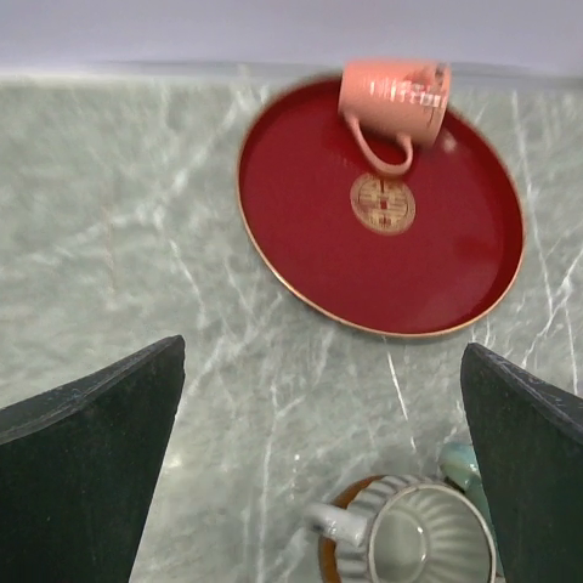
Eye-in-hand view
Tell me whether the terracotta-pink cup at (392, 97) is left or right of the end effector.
It's right for the terracotta-pink cup at (392, 97).
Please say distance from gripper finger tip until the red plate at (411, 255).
13.3 in.
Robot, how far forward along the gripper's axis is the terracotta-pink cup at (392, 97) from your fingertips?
14.2 in forward.
